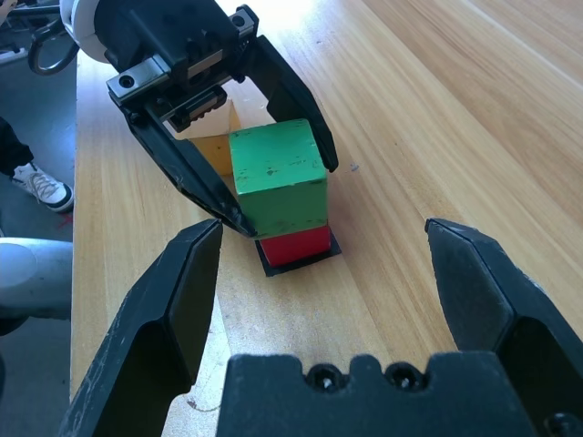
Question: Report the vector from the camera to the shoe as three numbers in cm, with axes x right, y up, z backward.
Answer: -87.7, 8.6, -132.8

